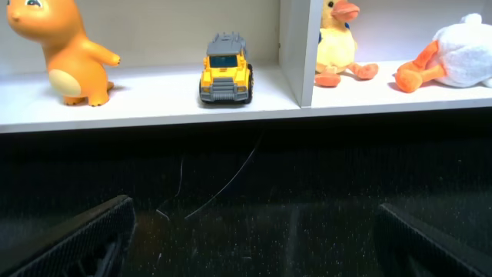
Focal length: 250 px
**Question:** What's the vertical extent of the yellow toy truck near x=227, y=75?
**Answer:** about 6.8 cm

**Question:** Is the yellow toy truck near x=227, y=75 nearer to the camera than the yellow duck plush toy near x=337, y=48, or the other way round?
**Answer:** the yellow toy truck

